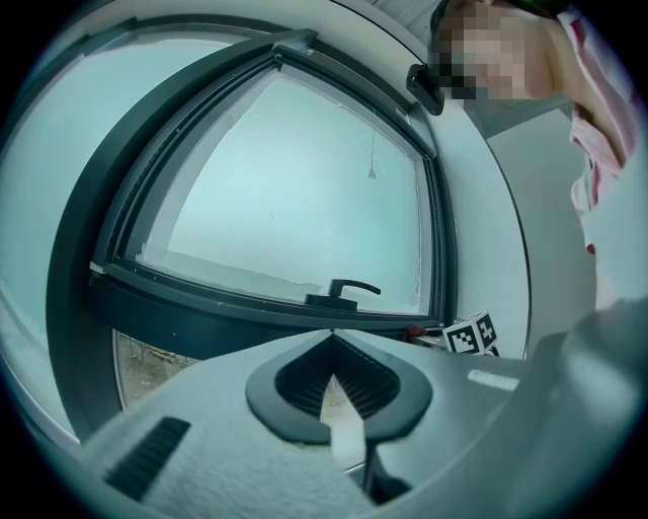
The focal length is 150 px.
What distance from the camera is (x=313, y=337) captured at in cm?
9.6

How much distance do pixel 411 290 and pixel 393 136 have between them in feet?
2.153

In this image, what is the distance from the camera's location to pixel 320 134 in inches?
15.43

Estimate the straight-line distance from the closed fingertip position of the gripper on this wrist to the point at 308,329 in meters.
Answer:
0.145

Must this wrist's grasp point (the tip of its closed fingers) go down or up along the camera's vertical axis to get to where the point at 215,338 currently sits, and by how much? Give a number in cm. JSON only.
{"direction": "down", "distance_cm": 5.9}

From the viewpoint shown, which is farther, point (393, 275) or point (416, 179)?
point (416, 179)

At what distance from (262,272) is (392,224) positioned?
0.420 metres

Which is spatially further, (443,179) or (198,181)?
(443,179)

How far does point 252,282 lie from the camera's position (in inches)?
10.58

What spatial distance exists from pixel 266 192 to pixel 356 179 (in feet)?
0.892

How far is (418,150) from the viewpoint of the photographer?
56.5 cm

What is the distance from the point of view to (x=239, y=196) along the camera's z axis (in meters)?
0.274

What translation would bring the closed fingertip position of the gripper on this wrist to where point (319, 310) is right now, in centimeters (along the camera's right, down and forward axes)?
(-2.1, 4.0, 15.0)

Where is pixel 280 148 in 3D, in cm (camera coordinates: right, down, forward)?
(-11.5, -27.3, 32.7)

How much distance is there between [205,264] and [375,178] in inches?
20.93

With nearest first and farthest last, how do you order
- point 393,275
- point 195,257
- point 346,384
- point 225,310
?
point 346,384 < point 225,310 < point 195,257 < point 393,275

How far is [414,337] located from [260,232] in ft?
1.377

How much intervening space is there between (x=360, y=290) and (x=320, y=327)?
0.586 ft

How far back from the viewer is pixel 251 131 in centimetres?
29.5

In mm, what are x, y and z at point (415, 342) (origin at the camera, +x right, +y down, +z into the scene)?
(210, 200, 306)

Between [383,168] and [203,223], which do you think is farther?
[383,168]

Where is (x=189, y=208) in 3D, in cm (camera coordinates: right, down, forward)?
(-26.0, -9.4, 22.6)

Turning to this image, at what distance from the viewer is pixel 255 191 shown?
0.954 ft

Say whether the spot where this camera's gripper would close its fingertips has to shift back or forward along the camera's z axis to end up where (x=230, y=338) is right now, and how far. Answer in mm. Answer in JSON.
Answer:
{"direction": "forward", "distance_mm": 72}

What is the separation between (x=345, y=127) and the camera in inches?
17.75

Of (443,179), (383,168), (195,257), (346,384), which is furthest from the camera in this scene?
(443,179)

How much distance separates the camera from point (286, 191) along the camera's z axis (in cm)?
32.2
